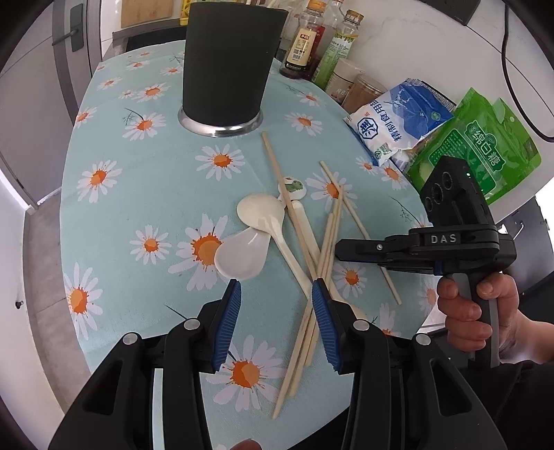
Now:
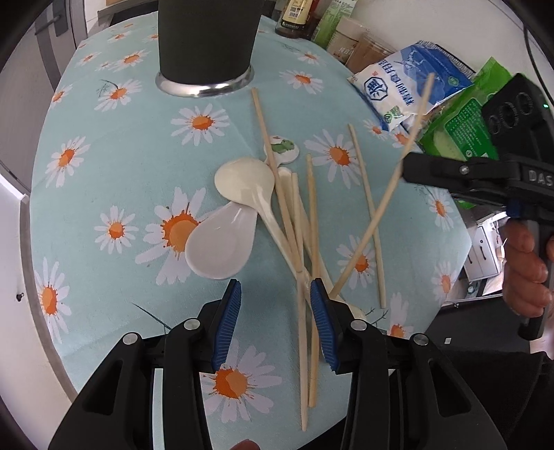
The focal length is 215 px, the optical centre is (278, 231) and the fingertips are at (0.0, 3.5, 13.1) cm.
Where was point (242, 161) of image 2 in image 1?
[259, 196]
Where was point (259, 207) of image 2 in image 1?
[272, 232]
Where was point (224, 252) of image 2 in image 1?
[242, 265]
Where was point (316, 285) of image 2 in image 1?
[318, 286]
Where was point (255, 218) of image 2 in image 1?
[268, 240]
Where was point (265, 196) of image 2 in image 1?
[277, 224]
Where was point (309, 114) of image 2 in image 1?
[310, 155]
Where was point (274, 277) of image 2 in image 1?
[283, 286]
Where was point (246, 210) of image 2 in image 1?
[261, 234]
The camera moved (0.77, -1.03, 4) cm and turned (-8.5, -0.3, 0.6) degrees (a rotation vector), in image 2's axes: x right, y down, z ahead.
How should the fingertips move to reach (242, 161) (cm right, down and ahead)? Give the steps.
Match in image 1: (259, 196)
Lens distortion: too large to triangulate
Depth ≈ 15.4 cm
Right of the camera ≈ -2.7 cm
Down from the camera ≈ -5.3 cm
Offset = (right, down, depth) - fingertips = (-2.7, -5.3, 15.4) - (0.0, 3.5, 13.1) = (-2.7, -8.8, 2.3) cm
If I closed now, would that point be between the fingertips? no
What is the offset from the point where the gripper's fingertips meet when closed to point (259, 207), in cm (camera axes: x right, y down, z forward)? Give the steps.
Match in image 1: (272, 232)
Lens distortion: small
With the camera's turn undone = (272, 232) rotated by (8.5, 0.3, -0.6) degrees = (273, 200)
Shift in x = 273 - 259 = 14 px
Pixels from centre = 273 - 278 = -5 px
Depth = (focal length · move right - pixels from centre · move ahead) / shift = (215 · 0.77 - (-5) · 4) / 14 = (165.55 - (-20)) / 14 = 185.55 / 14 = 13.3 cm
Right of the camera = (x - centre x) · depth / focal length = (259 - 278) · 13.3 / 215 = -1.2 cm
Down from the camera = (y - centre y) · depth / focal length = (207 - 231) · 13.3 / 215 = -1.5 cm
Offset = (right, down, depth) - fingertips = (-1.2, -1.5, 13.3) - (0.0, 3.5, 13.1) = (-1.2, -5.0, 0.2) cm
If I closed now, would that point be between the fingertips? no
